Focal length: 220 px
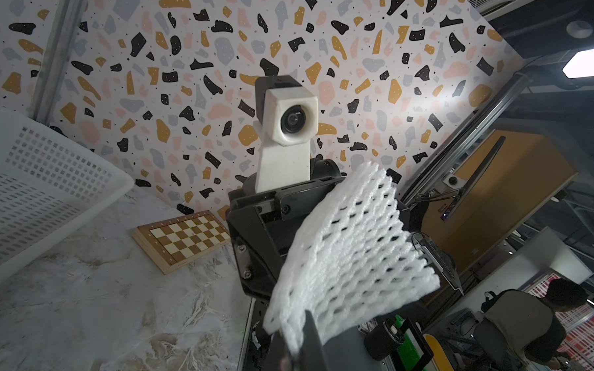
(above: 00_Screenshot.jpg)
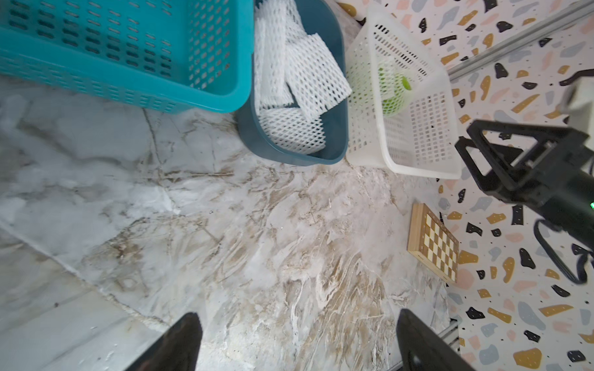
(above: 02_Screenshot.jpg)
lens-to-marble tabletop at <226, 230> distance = 272 mm
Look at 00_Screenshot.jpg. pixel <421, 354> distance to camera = 899 mm
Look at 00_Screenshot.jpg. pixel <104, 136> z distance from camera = 662 mm
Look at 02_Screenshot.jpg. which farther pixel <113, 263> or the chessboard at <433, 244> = the chessboard at <433, 244>
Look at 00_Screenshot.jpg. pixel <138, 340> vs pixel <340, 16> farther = pixel <340, 16>
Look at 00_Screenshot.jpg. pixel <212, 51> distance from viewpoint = 622 mm
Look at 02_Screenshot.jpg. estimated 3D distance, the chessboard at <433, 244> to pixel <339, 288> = 329 mm
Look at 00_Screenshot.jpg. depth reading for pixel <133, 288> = 423 mm
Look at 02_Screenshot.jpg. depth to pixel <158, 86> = 156 mm
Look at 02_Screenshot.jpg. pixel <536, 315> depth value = 531 mm
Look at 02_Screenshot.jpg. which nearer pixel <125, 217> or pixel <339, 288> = pixel <125, 217>
